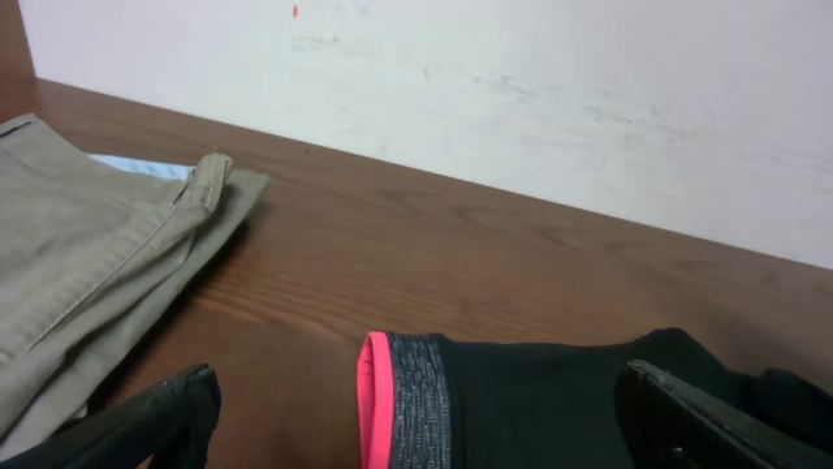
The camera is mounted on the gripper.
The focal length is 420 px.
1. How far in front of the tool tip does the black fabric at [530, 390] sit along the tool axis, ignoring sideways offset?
6.3 inches
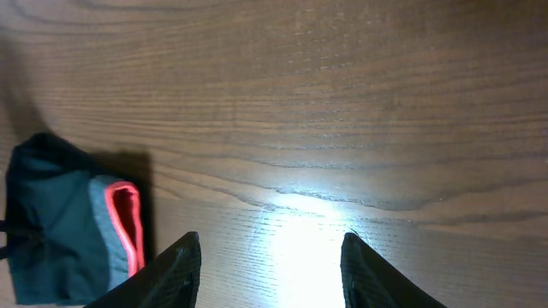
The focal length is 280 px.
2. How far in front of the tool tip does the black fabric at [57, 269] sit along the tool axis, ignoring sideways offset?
8.1 inches
